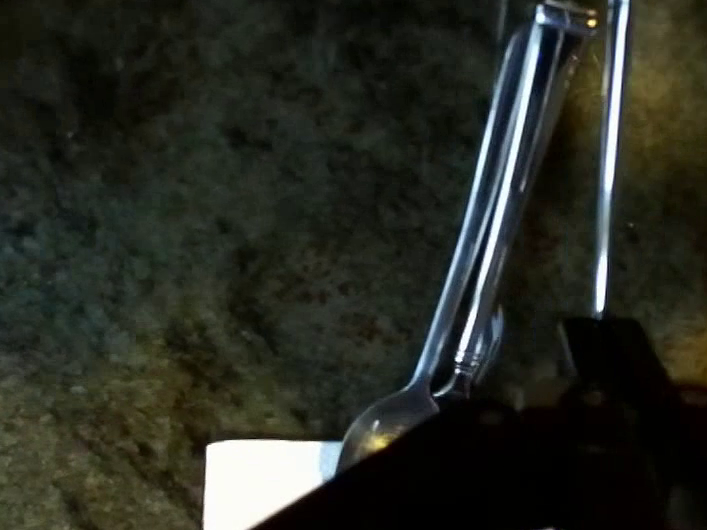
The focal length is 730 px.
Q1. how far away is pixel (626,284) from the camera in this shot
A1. Around 24cm

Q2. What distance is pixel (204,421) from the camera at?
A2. Around 26cm

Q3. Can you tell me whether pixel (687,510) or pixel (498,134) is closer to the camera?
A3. Pixel (687,510)

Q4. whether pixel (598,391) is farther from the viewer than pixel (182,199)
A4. Nope

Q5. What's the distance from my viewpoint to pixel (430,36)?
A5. Around 21cm

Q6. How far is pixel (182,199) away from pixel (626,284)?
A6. Around 15cm

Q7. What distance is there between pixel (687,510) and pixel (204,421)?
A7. Around 19cm

